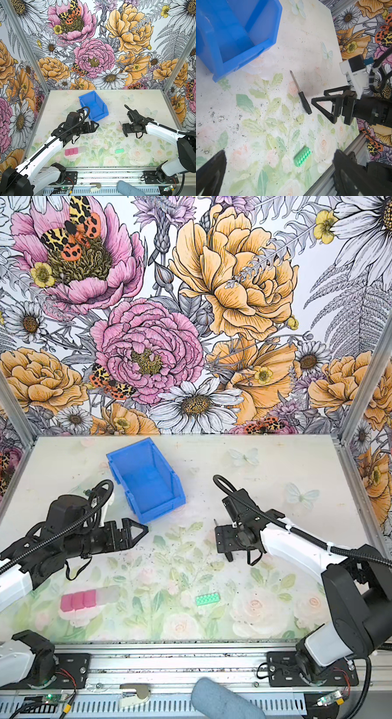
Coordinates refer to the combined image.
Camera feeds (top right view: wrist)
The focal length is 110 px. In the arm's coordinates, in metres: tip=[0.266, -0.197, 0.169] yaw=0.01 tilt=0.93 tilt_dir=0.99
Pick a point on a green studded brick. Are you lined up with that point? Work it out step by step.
Green studded brick: pixel (302, 157)
Spot straight below the gripper: (231, 141)
Offset right in the picture ≈ 0.188 m
Offset up in the picture ≈ -0.052 m
Picture right, in the arm's axes = (cos(yaw), sin(yaw)) = (cos(0.01), sin(0.01)) = (1.000, 0.010)
Picture up, in the arm's axes = (-sin(yaw), cos(yaw)) = (-0.010, 1.000)
Move = offset right × picture right + offset up × picture up = 0.188 × (1.000, 0.010) + (-0.052) × (-0.010, 1.000) = (0.189, -0.050) m
Target = tip + move = (0.266, -0.197) + (0.189, -0.050) = (0.455, -0.247) m
Length of the move = √(0.189² + (-0.050)²) = 0.196 m
Lined up (within 0.02 m)? 0.196 ≥ 0.02, so no
